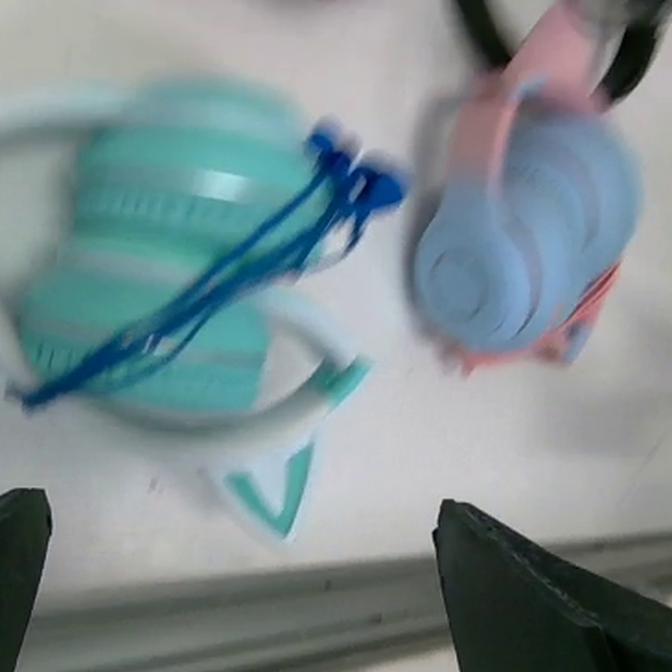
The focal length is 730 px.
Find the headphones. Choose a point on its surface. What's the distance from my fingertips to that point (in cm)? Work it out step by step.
Where the fingertips would meet: at (237, 509), depth ≈ 14.9 cm
Headphones: at (190, 164), depth ≈ 21.8 cm
Ahead = object depth − fingertip depth = 21.8 − 14.9 = 6.9 cm
Right of the fingertips ≈ -1.7 cm
Down from the fingertips ≈ -9.6 cm
Distance = √(ahead² + right² + down²) = √(6.9² + (-1.7)² + (-9.6)²) = 11.9 cm
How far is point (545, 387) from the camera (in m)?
0.478
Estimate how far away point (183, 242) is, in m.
0.223
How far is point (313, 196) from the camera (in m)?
0.238
